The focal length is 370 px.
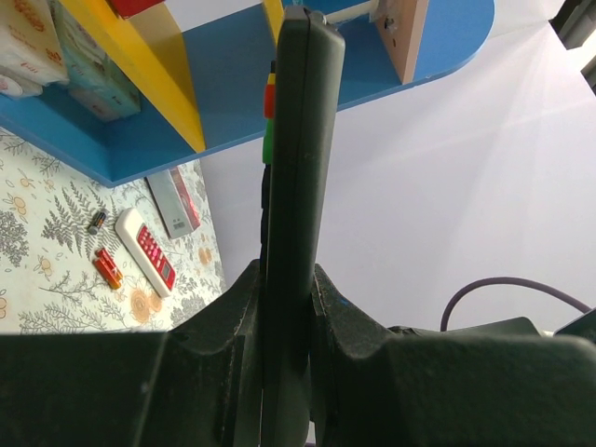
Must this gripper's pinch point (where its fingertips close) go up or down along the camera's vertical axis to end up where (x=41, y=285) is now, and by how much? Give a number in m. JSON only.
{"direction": "down", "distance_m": 0.034}

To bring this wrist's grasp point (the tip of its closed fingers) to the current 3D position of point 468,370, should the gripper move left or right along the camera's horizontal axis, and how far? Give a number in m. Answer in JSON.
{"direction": "right", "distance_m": 0.017}

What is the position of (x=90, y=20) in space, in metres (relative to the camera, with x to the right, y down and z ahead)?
(-0.145, -0.149, 0.261)

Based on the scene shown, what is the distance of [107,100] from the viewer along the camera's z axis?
0.446m

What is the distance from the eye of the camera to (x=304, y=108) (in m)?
0.070

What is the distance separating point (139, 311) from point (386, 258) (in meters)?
0.556

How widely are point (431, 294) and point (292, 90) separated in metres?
0.812

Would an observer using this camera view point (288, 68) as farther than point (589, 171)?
No

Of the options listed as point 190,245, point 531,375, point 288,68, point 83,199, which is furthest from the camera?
point 190,245

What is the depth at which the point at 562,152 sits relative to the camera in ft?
2.683

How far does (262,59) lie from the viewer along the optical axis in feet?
1.565

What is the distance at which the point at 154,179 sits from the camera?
589 mm

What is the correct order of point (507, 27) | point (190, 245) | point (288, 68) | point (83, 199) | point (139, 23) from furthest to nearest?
point (507, 27), point (190, 245), point (83, 199), point (139, 23), point (288, 68)

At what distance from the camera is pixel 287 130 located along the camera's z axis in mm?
73

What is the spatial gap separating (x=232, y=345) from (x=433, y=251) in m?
0.822

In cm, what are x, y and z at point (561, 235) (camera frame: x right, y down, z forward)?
(58.3, 1.8, 77.8)

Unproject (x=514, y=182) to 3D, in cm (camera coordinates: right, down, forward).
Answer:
(50.8, -10.2, 82.2)

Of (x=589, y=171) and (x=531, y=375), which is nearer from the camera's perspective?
(x=531, y=375)

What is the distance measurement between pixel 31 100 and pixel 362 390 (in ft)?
1.450

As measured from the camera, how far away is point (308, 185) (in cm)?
8.0

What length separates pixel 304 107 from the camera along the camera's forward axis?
0.231 feet

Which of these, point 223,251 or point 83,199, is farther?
point 223,251

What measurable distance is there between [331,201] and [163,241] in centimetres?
43.7

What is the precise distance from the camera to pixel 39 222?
13.45 inches

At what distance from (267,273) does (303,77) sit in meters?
0.050

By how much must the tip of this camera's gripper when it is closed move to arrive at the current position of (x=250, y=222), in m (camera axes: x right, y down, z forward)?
(-0.100, -0.030, 0.768)

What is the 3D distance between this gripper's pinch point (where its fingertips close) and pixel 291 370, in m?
0.051
